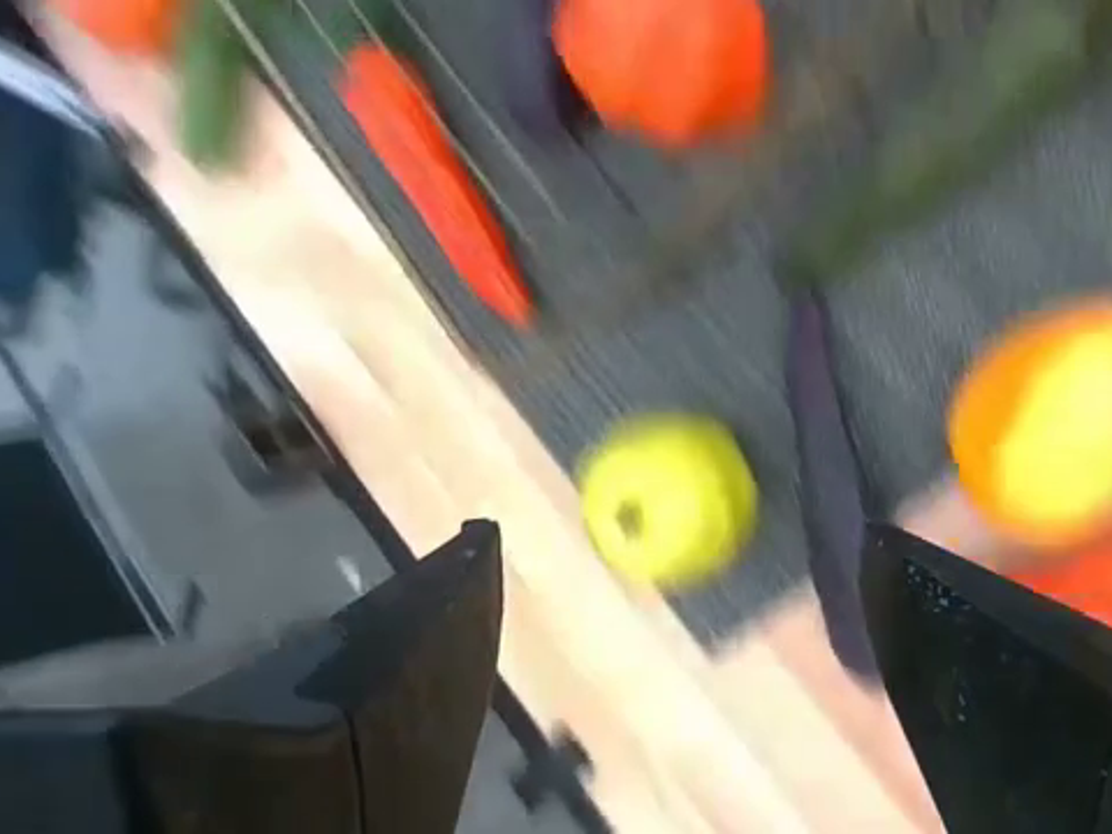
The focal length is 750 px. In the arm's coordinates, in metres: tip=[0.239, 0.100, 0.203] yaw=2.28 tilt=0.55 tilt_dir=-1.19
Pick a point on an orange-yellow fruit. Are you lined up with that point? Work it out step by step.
Orange-yellow fruit: pixel (1055, 406)
Spot straight below the gripper: (923, 379)
Offset right in the picture ≈ 0.045 m
Offset up in the picture ≈ -0.001 m
Picture right, in the arm's axes = (cos(yaw), sin(yaw)) = (cos(2.28), sin(2.28)) = (-0.651, 0.759)
Picture up, in the arm's axes = (-sin(yaw), cos(yaw)) = (-0.759, -0.651)
Move = offset right × picture right + offset up × picture up = 0.045 × (-0.651, 0.759) + (-0.001) × (-0.759, -0.651) = (-0.029, 0.035) m
Goal = tip + move = (0.239, 0.100) + (-0.029, 0.035) = (0.210, 0.135) m
Distance to move = √((-0.029)² + 0.035²) = 0.045 m
Lined up (within 0.02 m)? 0.045 ≥ 0.02, so no
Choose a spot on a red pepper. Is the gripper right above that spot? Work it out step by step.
Red pepper: pixel (385, 96)
Spot straight below the gripper: (923, 379)
Offset right in the picture ≈ -0.248 m
Offset up in the picture ≈ 0.126 m
Picture right, in the arm's axes = (cos(yaw), sin(yaw)) = (cos(2.28), sin(2.28)) = (-0.651, 0.759)
Picture up, in the arm's axes = (-sin(yaw), cos(yaw)) = (-0.759, -0.651)
Move = offset right × picture right + offset up × picture up = -0.248 × (-0.651, 0.759) + 0.126 × (-0.759, -0.651) = (0.066, -0.270) m
Goal = tip + move = (0.239, 0.100) + (0.066, -0.270) = (0.305, -0.170) m
Distance to move = √(0.066² + (-0.270)²) = 0.278 m
Lined up (within 0.02 m)? 0.278 ≥ 0.02, so no
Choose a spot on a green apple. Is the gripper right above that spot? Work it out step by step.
Green apple: pixel (668, 496)
Spot straight below the gripper: (923, 379)
Offset right in the picture ≈ -0.080 m
Offset up in the picture ≈ -0.043 m
Picture right, in the arm's axes = (cos(yaw), sin(yaw)) = (cos(2.28), sin(2.28)) = (-0.651, 0.759)
Picture up, in the arm's axes = (-sin(yaw), cos(yaw)) = (-0.759, -0.651)
Move = offset right × picture right + offset up × picture up = -0.080 × (-0.651, 0.759) + (-0.043) × (-0.759, -0.651) = (0.085, -0.033) m
Goal = tip + move = (0.239, 0.100) + (0.085, -0.033) = (0.324, 0.067) m
Distance to move = √(0.085² + (-0.033)²) = 0.091 m
Lined up (within 0.02 m)? 0.091 ≥ 0.02, so no
